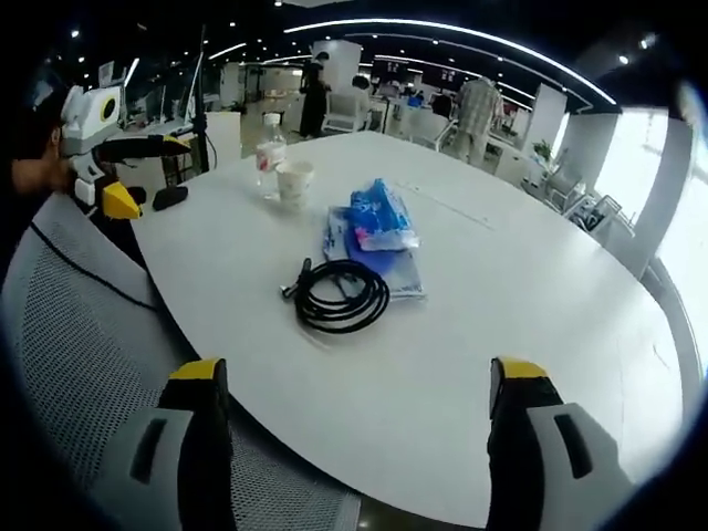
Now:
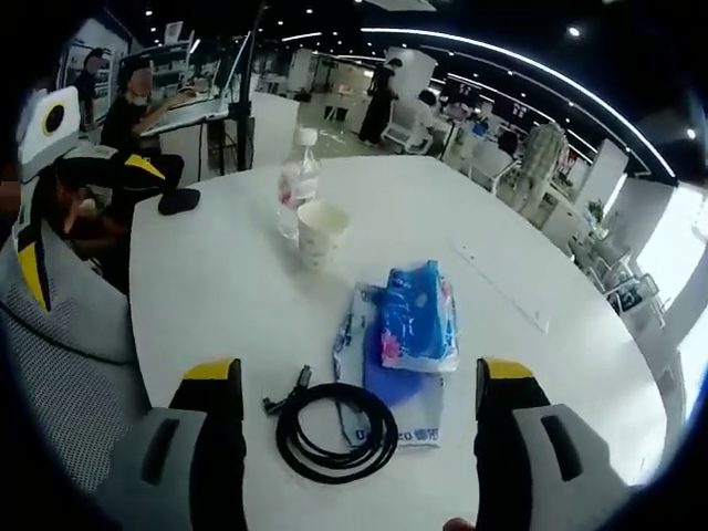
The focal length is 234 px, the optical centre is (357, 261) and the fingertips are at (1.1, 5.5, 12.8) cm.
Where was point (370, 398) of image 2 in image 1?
[359, 267]
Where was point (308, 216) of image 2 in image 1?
[284, 168]
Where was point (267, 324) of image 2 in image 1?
[270, 248]
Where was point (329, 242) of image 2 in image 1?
[302, 182]
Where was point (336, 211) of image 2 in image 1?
[304, 163]
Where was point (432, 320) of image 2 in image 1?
[388, 213]
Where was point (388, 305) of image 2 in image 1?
[355, 213]
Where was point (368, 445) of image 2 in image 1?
[367, 294]
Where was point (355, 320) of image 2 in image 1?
[334, 229]
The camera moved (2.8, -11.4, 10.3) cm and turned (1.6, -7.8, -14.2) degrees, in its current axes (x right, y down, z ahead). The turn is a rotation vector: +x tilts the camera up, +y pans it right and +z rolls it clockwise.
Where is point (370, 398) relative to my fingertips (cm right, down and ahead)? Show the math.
Same point in image 1: (359, 267)
Lens distortion: too large to triangulate
Depth ≈ 19.9 cm
Right of the camera ≈ 1.2 cm
Down from the camera ≈ 13.5 cm
From the fingertips = (right, down, depth) − fingertips = (1.2, 13.5, 19.9) − (1.1, 5.5, 12.8) = (0.1, 8.0, 7.1) cm
If I closed now, would that point be between the fingertips? no
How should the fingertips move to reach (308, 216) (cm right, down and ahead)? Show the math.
Same point in image 1: (284, 168)
Lens distortion: too large to triangulate
Depth ≈ 30.1 cm
Right of the camera ≈ -6.6 cm
Down from the camera ≈ -5.9 cm
From the fingertips = (right, down, depth) − fingertips = (-6.6, -5.9, 30.1) − (1.1, 5.5, 12.8) = (-7.7, -11.4, 17.3) cm
If I closed now, would that point be between the fingertips? no
